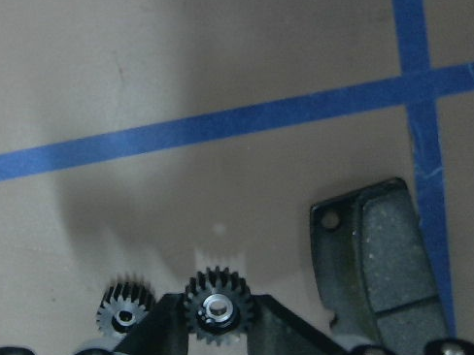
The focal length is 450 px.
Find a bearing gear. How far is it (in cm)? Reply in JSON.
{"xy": [220, 305], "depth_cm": 14.2}
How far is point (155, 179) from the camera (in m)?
0.164
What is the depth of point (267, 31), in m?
0.152
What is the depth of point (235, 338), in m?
0.140
